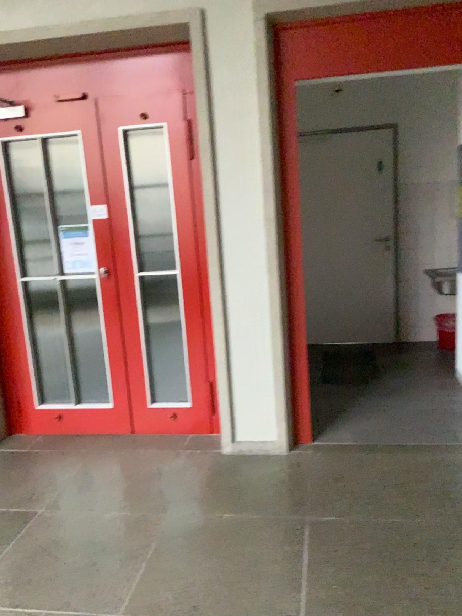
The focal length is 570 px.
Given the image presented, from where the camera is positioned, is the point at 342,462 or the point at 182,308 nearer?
the point at 342,462

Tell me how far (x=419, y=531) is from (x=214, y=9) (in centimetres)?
273

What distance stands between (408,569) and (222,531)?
0.82 metres

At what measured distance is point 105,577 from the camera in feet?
7.63

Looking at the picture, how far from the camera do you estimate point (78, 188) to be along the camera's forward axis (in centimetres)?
346

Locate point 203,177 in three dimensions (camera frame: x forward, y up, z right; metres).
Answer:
(3.12, 0.72, -0.15)

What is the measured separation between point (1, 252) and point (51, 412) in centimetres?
110

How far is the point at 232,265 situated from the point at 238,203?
0.34 meters

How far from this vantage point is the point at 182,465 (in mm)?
3281

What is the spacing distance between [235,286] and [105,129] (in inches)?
48.9

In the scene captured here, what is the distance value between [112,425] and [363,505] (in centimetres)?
175

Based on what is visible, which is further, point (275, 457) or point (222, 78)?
point (275, 457)

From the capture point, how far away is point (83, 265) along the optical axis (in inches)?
141

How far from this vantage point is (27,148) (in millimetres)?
3478

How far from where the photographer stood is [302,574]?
7.41 feet

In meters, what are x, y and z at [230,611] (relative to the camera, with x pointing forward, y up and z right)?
(2.09, -1.12, 0.00)

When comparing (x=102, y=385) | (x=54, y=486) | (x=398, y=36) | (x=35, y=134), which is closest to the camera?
(x=398, y=36)

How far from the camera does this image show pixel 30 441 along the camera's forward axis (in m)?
3.78

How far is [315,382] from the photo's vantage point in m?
4.51

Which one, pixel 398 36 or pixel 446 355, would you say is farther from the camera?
pixel 446 355

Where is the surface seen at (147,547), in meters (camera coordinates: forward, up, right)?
(2.50, -1.06, -0.37)

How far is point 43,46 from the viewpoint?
309cm

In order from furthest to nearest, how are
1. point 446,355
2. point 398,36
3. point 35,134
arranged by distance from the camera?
point 446,355
point 35,134
point 398,36
